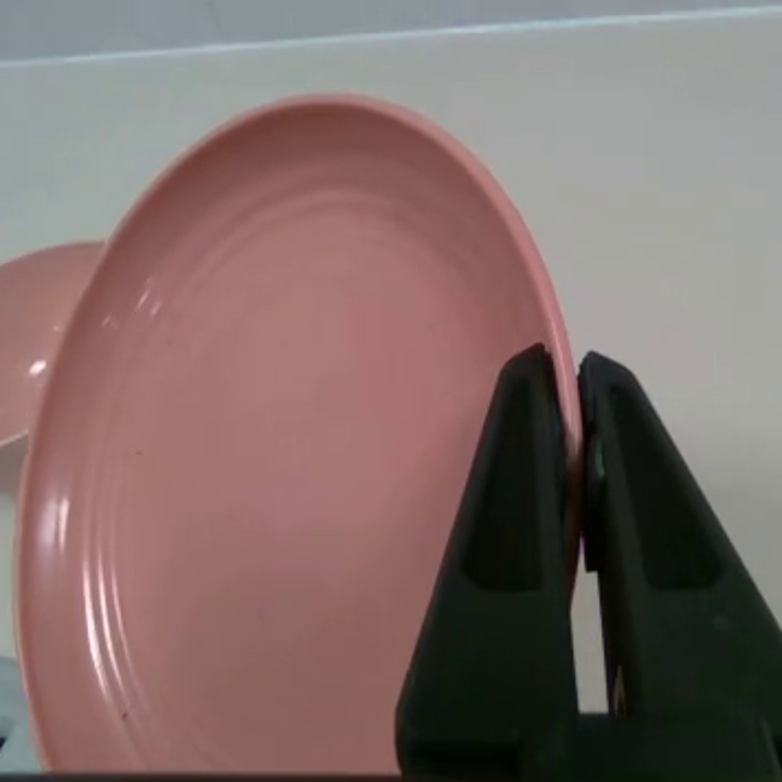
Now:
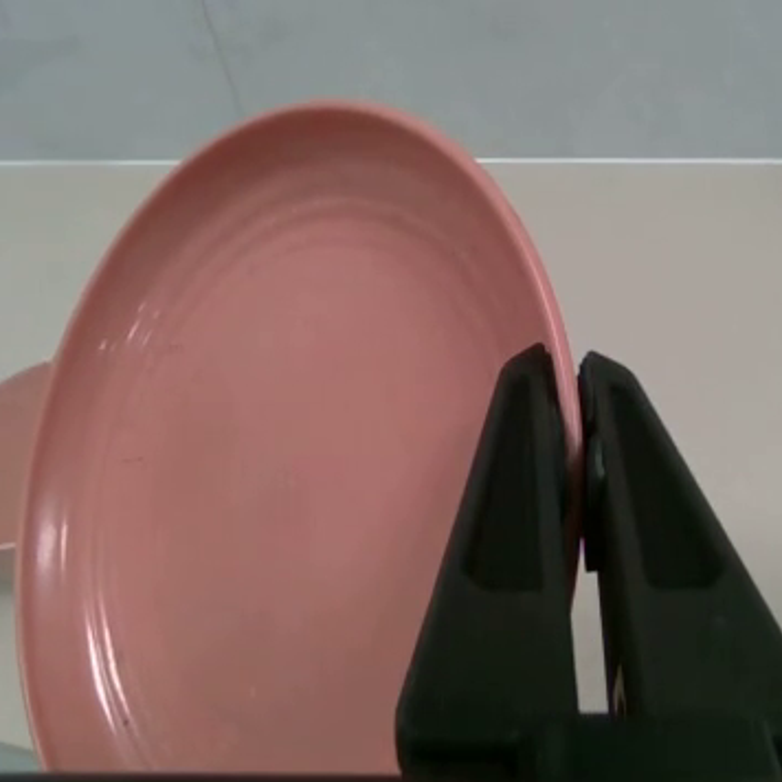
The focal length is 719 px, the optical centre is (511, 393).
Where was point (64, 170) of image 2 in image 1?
[26, 70]
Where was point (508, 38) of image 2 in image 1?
out of view
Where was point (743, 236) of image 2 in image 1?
[761, 92]
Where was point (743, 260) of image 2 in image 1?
[761, 118]
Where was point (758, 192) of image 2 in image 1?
[778, 43]
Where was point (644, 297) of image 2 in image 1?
[653, 164]
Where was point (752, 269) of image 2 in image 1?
[771, 127]
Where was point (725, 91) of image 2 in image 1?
out of view
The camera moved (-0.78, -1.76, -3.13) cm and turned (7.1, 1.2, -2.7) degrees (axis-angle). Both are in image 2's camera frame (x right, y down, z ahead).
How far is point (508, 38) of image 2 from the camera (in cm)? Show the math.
Match in image 1: out of view, so can't triangulate
Depth ≈ 61.8 cm
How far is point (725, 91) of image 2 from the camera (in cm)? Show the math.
Match in image 1: out of view, so can't triangulate
Depth ≈ 60.4 cm
